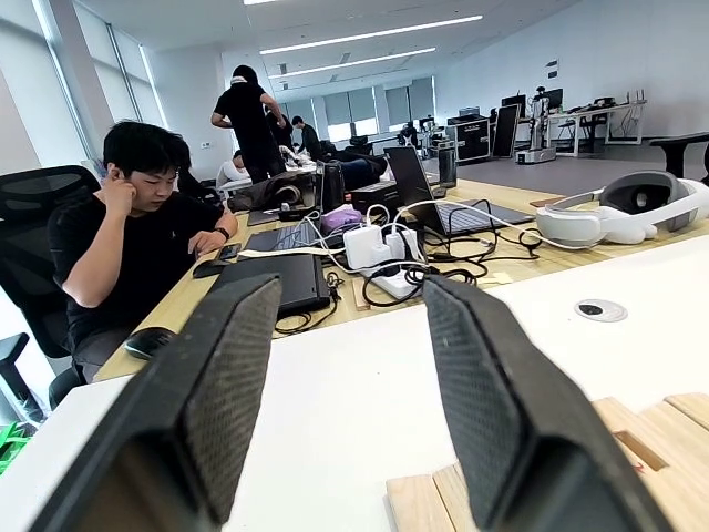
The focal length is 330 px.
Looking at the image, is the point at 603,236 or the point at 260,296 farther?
the point at 603,236

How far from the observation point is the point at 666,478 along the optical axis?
0.22 metres

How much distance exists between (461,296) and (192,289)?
0.86 meters

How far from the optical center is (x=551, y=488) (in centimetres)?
5.1

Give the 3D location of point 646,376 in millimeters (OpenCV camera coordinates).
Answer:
(294, 102, 336)

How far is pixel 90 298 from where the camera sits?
820 mm

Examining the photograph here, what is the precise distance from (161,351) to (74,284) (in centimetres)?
97.9

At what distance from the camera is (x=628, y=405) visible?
310mm

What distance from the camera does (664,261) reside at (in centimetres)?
54.5

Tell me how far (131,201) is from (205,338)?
41.08 inches

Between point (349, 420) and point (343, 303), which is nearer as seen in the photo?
point (349, 420)

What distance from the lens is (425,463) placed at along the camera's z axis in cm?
28.9

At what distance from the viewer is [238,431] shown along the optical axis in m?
0.07

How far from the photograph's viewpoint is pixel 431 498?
0.780 ft

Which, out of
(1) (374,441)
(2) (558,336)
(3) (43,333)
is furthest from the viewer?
(3) (43,333)

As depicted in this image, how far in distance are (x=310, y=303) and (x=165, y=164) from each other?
63.4 cm

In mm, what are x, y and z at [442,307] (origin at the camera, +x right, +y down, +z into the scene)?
(23, 8, 84)

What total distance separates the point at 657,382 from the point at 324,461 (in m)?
0.33

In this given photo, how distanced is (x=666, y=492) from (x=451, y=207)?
39.36 inches

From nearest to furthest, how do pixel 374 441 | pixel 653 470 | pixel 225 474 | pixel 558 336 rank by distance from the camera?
pixel 225 474 → pixel 653 470 → pixel 374 441 → pixel 558 336

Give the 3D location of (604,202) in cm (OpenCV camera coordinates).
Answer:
(56.9, -16.3, 76.0)

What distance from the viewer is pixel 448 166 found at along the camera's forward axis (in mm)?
1539

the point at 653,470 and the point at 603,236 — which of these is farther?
the point at 603,236
